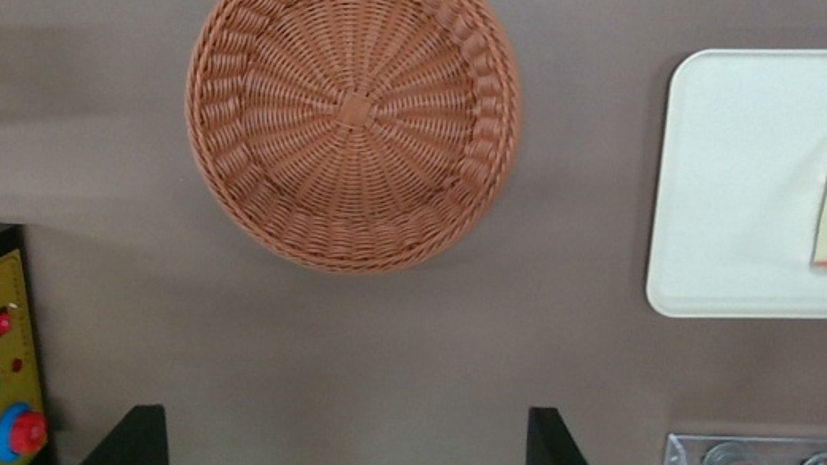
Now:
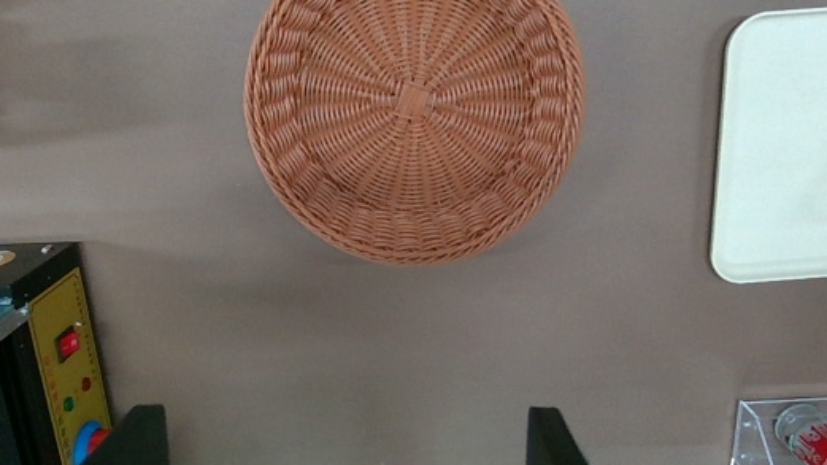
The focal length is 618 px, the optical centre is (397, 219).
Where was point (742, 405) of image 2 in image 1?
[671, 439]
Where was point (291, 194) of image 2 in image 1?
[227, 194]
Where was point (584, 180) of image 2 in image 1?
[524, 202]
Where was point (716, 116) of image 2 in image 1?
[658, 149]
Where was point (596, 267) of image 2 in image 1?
[531, 289]
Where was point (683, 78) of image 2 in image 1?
[627, 109]
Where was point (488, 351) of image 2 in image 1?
[420, 365]
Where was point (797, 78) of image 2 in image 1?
[740, 117]
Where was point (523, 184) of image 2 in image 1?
[458, 201]
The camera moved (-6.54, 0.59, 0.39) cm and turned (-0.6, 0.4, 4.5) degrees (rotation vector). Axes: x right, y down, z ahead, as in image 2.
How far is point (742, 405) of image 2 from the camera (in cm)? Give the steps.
In image 1: (671, 439)
Lens distortion: small
Without the rotation = (671, 439) rotated by (0.6, -0.4, -4.5) degrees = (681, 409)
Shift in x = 681 - 742 = -61 px
Pixels from centre = 681 - 397 = 284 px
Depth = (focal length * move right - pixels from centre * move ahead) / shift = (618 * (-6.54) - 284 * 0.39) / (-61) = (-4041.72 - 110.76) / (-61) = -4152.48 / (-61) = 68.1 cm
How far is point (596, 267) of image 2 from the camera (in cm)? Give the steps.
In image 1: (531, 289)
Lens distortion: small
Without the rotation = (531, 289) rotated by (0.6, -0.4, -4.5) degrees = (531, 272)
Shift in x = 531 - 596 = -65 px
Pixels from centre = 531 - 397 = 134 px
Depth = (focal length * move right - pixels from centre * move ahead) / shift = (618 * (-6.54) - 134 * 0.39) / (-65) = (-4041.72 - 52.26) / (-65) = -4093.98 / (-65) = 63.0 cm
